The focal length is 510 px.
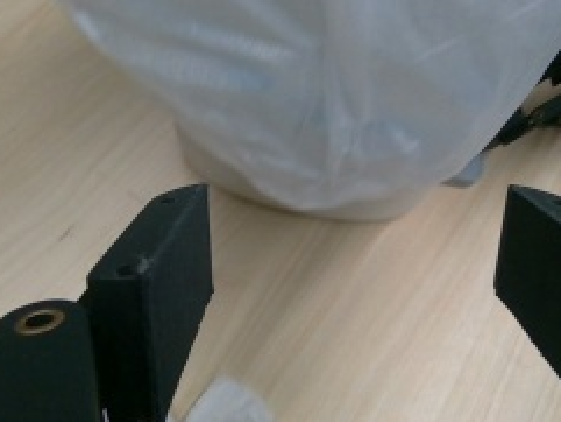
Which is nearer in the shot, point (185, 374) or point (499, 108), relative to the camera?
point (499, 108)

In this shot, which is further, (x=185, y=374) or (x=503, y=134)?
(x=503, y=134)

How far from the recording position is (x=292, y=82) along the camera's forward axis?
16.8 centimetres

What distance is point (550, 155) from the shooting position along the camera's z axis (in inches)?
14.32

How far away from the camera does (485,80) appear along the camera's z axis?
6.32 inches

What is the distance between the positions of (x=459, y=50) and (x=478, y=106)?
0.03 meters

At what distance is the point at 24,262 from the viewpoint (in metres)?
0.31

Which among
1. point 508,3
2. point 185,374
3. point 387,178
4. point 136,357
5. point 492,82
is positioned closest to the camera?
point 136,357

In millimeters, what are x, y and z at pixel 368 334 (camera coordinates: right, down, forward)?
(52, 72, 297)

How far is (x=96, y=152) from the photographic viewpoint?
0.34 metres

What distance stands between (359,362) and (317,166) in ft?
0.47

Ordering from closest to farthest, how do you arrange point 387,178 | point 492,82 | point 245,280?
point 492,82 → point 387,178 → point 245,280

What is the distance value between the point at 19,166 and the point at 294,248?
0.18 m

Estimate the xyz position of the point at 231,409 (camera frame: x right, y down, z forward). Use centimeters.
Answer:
(-2.5, 10.4, 27.3)

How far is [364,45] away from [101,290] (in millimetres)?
113

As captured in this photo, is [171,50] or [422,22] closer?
[422,22]

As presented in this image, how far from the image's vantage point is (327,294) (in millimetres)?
307

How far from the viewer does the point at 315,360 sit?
0.29 meters

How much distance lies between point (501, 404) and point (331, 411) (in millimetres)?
97

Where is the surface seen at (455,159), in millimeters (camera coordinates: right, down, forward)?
(70, -20, 196)

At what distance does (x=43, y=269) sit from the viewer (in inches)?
11.98

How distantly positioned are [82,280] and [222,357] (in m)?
0.09

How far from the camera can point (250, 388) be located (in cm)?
28.0
